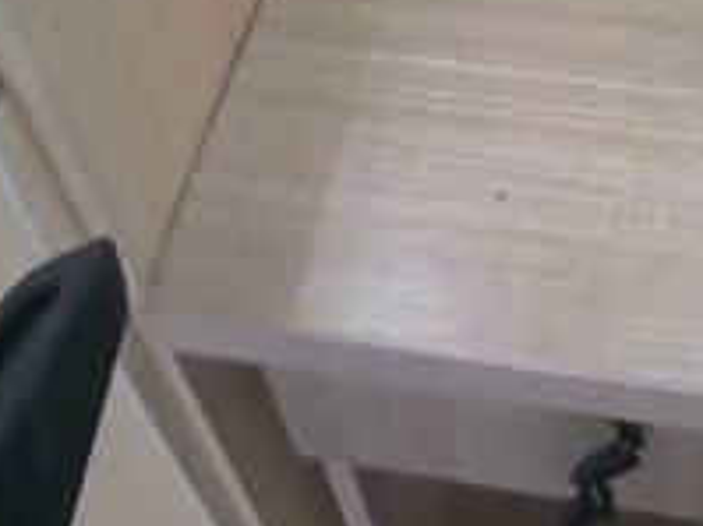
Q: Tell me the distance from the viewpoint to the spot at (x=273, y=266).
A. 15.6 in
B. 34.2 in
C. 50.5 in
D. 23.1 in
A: A. 15.6 in
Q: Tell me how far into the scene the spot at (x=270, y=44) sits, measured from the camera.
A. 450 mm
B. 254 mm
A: A. 450 mm
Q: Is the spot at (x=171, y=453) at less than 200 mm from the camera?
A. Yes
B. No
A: B. No
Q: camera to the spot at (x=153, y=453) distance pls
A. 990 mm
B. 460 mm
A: B. 460 mm
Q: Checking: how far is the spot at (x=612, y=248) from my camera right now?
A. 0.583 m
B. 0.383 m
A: B. 0.383 m
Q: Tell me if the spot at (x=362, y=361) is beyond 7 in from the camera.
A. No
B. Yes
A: B. Yes
